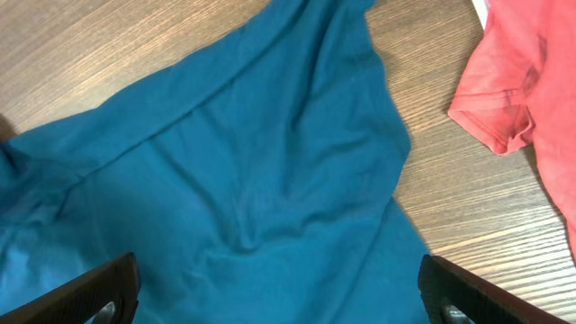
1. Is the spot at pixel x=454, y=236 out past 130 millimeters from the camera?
yes
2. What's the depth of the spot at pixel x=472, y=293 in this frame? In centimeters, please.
7.0
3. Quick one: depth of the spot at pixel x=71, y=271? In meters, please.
0.408
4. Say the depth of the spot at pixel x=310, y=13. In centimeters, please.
29.2
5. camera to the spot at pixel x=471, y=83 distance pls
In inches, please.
10.6
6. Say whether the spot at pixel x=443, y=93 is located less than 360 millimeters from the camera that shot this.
yes
